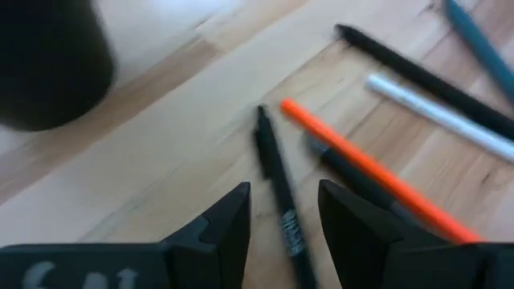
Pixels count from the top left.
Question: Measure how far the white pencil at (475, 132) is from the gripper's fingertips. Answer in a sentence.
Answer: From the fingertips, the distance to the white pencil at (475, 132) comes to 0.119 metres.

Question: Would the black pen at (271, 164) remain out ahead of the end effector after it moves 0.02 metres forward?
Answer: Yes

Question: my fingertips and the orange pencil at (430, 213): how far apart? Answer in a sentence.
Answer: The orange pencil at (430, 213) lies roughly 0.074 metres from the fingertips.

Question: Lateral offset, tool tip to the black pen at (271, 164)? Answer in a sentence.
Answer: To line the gripper up with the black pen at (271, 164), it needs to move 0.004 metres to the left.

